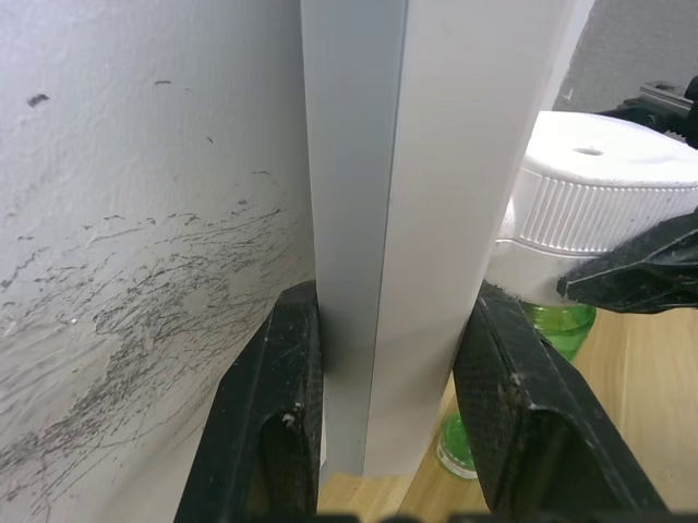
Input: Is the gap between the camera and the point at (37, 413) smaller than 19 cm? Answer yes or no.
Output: Yes
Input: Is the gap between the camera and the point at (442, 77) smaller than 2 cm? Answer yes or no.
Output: No
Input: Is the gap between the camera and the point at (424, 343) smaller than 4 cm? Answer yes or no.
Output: No
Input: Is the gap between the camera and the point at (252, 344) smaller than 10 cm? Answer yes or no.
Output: Yes
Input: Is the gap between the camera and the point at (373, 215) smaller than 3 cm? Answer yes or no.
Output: No
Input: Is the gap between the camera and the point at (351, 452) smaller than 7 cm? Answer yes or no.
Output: No
